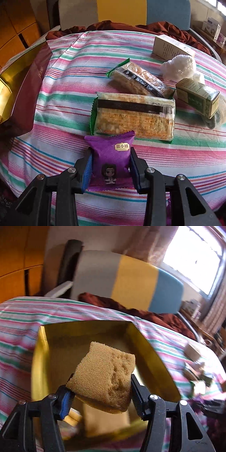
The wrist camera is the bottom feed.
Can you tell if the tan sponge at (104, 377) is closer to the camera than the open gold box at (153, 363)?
yep
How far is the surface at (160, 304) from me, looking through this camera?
97.4 cm, roughly.
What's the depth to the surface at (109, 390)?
8.6 cm or so.
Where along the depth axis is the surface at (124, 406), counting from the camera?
I'd estimate 8.0 cm.
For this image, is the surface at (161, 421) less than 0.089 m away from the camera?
yep
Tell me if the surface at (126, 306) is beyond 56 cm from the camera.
yep
